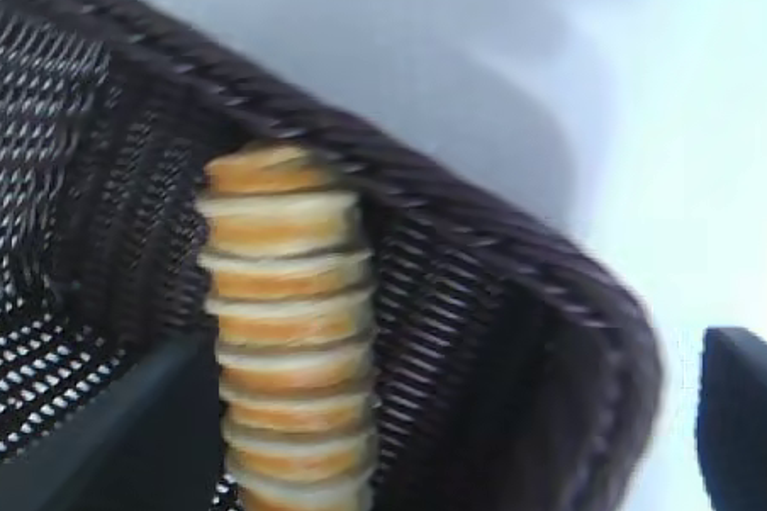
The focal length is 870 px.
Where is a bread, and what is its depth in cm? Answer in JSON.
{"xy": [309, 275], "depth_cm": 32.1}
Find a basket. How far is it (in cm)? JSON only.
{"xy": [65, 114], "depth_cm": 38.7}
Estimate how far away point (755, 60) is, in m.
0.33
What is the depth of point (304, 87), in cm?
37.1
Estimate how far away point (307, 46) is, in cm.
37.1
